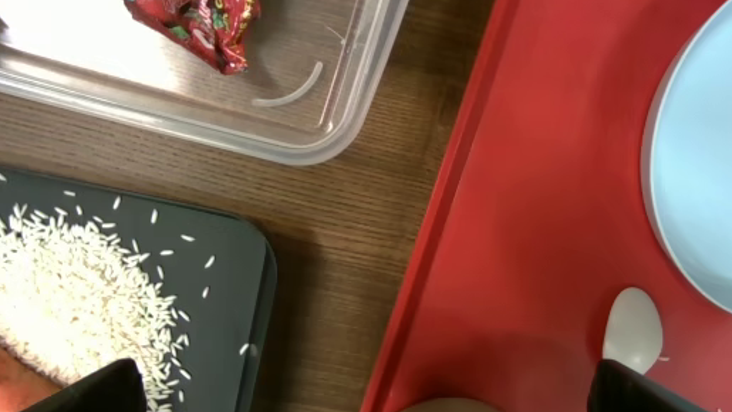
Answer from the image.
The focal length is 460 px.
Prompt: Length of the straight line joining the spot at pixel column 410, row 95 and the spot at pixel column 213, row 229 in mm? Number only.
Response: 118

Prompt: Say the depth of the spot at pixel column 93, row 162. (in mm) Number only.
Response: 223

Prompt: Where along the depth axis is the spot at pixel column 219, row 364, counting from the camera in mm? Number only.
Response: 236

